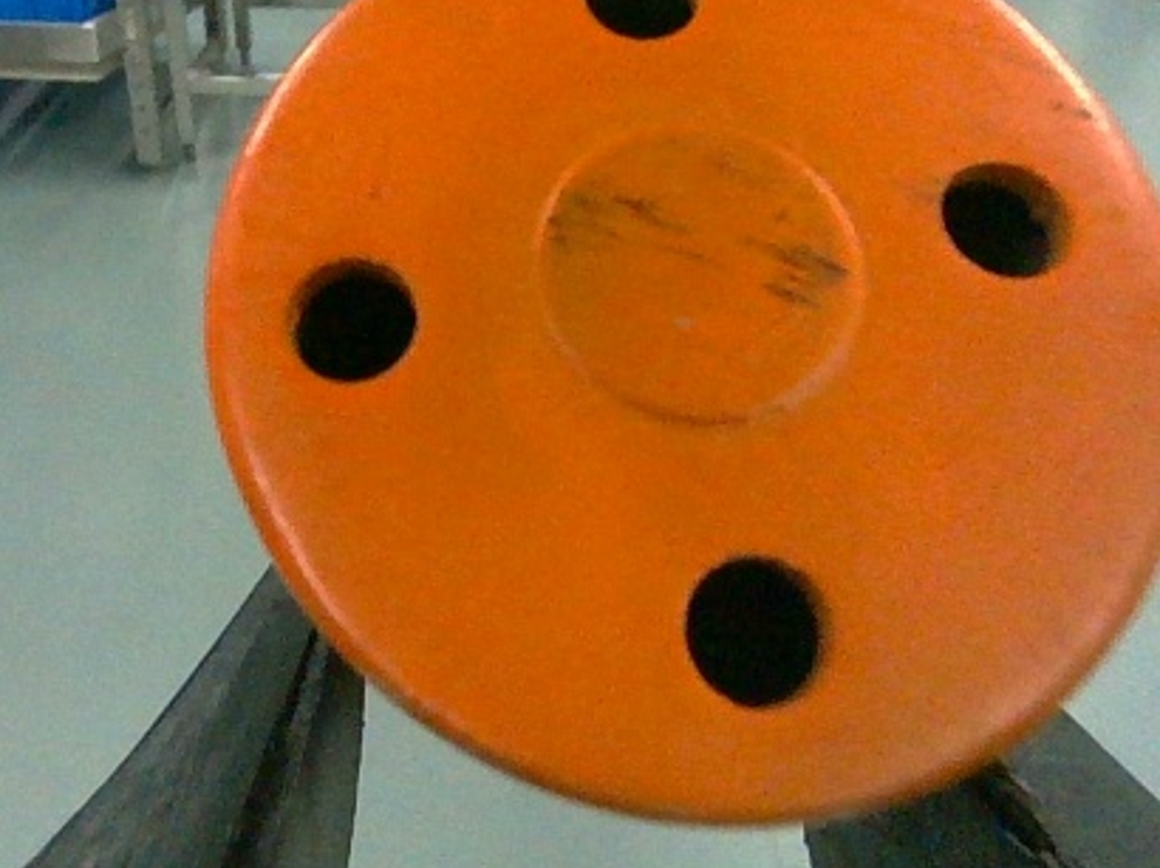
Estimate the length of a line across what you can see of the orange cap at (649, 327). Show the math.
Actual span ≈ 6.5 cm
Opposite edges: (256, 131), (1146, 576)
Span in the image = √((1146 − 256)² + (576 − 131)²) = 995 px
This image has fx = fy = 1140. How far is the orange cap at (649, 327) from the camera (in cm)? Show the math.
Depth = focal length × actual span ÷ span in the image = 1140 × 6.5 ÷ 995 = 7.4 cm
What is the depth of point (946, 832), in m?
0.074
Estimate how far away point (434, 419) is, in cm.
7.7
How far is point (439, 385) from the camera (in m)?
0.078
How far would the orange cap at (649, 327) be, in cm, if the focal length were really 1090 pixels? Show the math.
Depth = focal length × actual span ÷ span in the image = 1090 × 6.5 ÷ 995 = 7.1 cm
